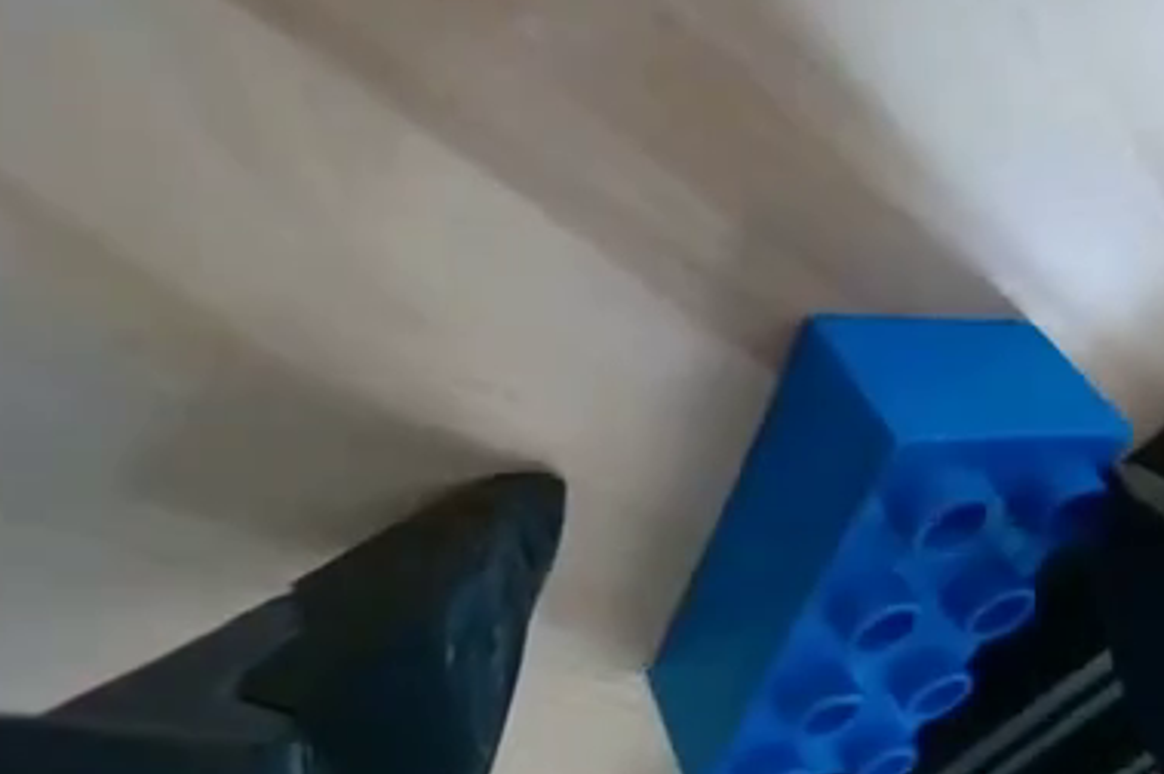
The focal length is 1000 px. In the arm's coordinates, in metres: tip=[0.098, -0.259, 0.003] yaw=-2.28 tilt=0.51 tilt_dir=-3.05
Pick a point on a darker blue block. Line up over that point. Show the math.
Darker blue block: pixel (892, 551)
Going straight down, the gripper lands at: (806, 513)
Error right in the image ≈ 0.005 m
Error up in the image ≈ 0.004 m
Image right, in the arm's axes = (cos(yaw), sin(yaw)) = (cos(-2.28), sin(-2.28)) = (-0.651, -0.759)
Image up, in the arm's axes = (-sin(yaw), cos(yaw)) = (0.759, -0.651)
Move = error right × image right + error up × image up = 0.005 × (-0.651, -0.759) + 0.004 × (0.759, -0.651) = (0.000, -0.006) m
Target = tip + move = (0.098, -0.259) + (0.000, -0.006) = (0.098, -0.265) m
Distance to move = √(0.000² + (-0.006)²) = 0.006 m
Lined up before the move (within 0.02 m)? 0.006 < 0.02, so yes
